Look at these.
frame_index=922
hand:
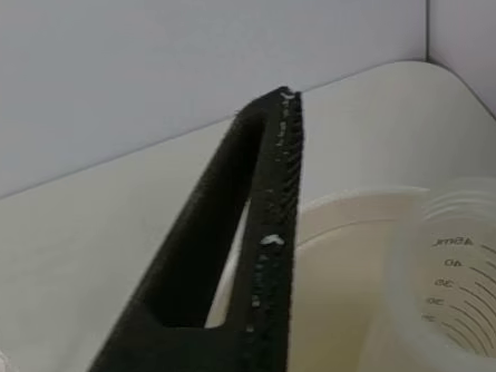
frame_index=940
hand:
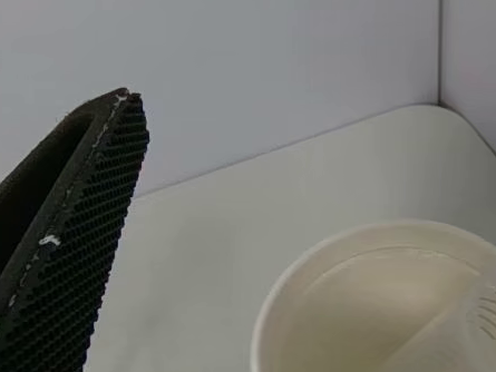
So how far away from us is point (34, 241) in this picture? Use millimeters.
Approx. 94 millimetres.
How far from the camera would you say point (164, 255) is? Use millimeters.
Approx. 344 millimetres.
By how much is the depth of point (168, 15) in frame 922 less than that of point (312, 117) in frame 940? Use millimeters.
82 millimetres.
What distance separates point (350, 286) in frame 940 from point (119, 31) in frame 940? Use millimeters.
Approx. 152 millimetres.
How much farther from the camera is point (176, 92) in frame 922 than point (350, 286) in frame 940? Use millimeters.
98 millimetres.
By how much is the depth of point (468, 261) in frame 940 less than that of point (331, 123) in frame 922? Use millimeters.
112 millimetres.
